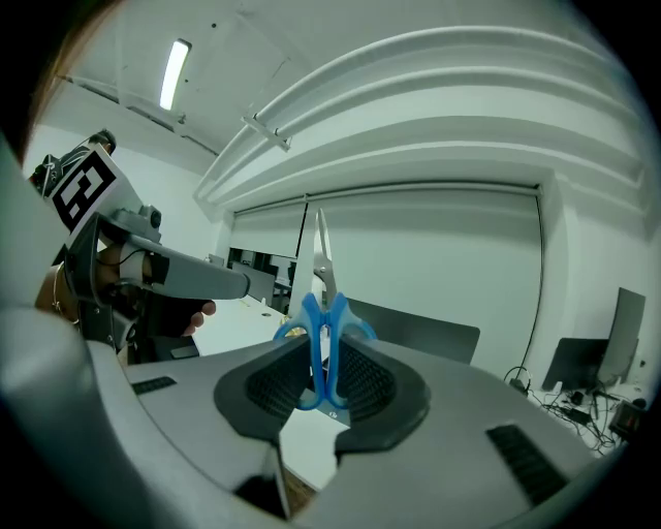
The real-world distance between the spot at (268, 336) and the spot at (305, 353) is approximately 0.75 m.
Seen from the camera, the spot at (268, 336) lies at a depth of 0.71 m.
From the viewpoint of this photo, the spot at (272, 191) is 1.49 m away.
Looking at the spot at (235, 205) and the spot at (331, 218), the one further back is the spot at (235, 205).
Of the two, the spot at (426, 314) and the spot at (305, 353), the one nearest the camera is the spot at (305, 353).
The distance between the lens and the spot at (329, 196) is 1.29 m.
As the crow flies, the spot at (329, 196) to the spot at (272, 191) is 0.66 m.
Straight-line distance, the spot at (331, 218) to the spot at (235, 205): 1.72 m.
